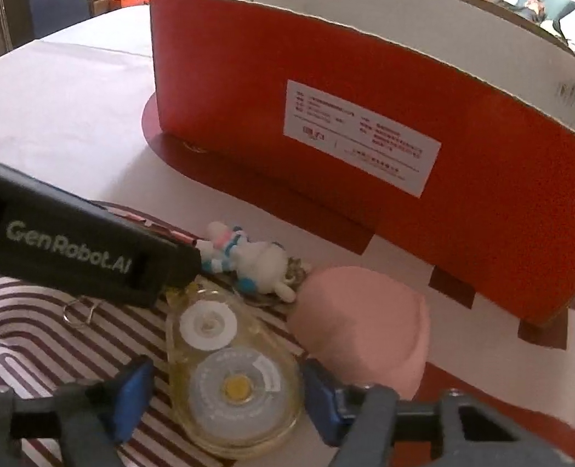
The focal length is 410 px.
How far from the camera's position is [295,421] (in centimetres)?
14.2

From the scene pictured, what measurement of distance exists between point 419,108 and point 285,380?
124 millimetres

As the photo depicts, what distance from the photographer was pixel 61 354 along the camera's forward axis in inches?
5.93

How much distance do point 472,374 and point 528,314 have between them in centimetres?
5.5

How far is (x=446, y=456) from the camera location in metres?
0.062

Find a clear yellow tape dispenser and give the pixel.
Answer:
(237,380)

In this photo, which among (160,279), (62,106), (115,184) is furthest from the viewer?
(62,106)

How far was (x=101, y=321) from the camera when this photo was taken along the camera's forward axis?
0.165 metres

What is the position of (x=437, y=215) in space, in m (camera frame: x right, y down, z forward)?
(0.075, -0.010, 0.196)

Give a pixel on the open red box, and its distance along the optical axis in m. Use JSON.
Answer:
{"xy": [237, 78], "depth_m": 0.208}

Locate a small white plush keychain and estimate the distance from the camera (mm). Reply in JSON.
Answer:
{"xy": [254, 258], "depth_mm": 184}

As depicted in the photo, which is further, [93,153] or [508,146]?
[93,153]

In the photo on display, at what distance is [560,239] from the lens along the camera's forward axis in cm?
15.9

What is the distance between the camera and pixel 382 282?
0.177m

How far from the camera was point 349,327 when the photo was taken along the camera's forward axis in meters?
0.159

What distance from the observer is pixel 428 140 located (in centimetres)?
17.2

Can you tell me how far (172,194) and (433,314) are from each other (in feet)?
0.522

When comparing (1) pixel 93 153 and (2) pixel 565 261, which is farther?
(1) pixel 93 153

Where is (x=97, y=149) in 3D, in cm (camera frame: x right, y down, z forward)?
(-12.9, -6.1, 25.6)

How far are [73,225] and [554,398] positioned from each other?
217 mm
